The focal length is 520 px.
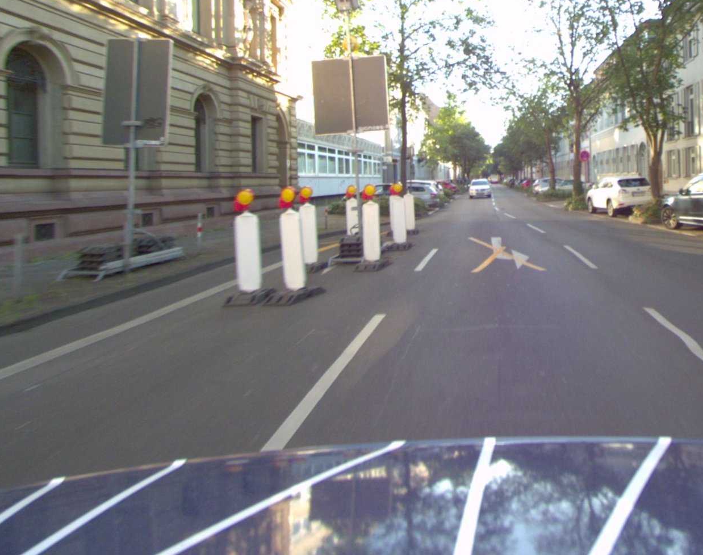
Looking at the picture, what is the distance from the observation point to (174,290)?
1023 centimetres

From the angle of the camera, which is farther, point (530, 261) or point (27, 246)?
point (27, 246)

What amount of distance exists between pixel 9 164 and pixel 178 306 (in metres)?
6.39

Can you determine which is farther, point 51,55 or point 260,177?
point 260,177

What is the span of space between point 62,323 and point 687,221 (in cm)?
1403

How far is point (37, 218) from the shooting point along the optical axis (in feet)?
39.8

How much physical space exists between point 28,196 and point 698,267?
43.5 feet

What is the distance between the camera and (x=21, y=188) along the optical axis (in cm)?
1236

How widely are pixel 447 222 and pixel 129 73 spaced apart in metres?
12.5

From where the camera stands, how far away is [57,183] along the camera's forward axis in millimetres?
12922

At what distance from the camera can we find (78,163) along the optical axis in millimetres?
13169

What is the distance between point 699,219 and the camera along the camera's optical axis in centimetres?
1208

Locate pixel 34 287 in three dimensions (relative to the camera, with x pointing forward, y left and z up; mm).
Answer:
(10289, 4857, -1)

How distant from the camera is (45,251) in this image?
40.4 feet

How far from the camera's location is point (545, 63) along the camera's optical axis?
74.5ft

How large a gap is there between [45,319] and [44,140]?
6311 millimetres

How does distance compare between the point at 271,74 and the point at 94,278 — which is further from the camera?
the point at 271,74

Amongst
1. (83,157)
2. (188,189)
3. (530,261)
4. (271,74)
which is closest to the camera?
(530,261)

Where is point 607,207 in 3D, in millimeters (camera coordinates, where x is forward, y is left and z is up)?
(19883, -10836, 2736)

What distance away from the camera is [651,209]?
16.1 m

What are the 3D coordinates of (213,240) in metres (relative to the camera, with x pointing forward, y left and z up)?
(16.31, 3.59, 1.19)

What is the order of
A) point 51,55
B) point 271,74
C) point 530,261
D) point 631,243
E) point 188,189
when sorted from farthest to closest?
point 271,74 > point 188,189 > point 51,55 > point 631,243 > point 530,261

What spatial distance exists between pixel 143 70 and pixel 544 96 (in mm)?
29506
